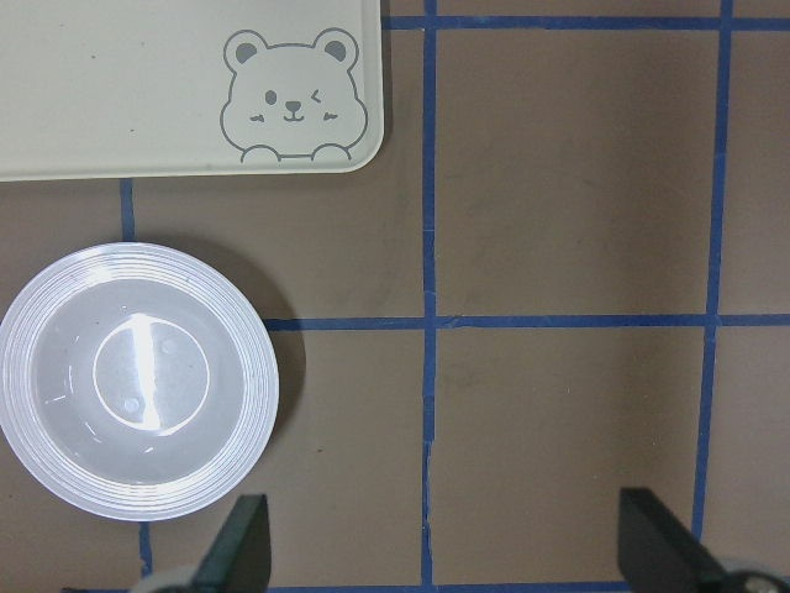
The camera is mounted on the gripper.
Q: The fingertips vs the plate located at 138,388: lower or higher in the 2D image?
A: The fingertips are lower in the 2D image.
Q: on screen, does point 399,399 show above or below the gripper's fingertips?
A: Point 399,399 appears above the gripper's fingertips in the picture.
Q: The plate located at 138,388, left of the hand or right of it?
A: Left, no doubt.
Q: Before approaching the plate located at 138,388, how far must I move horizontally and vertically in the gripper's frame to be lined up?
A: It's 22.6 cm to the left and 5.3 cm down.
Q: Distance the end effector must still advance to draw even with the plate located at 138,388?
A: 30.9 cm along the approach axis.
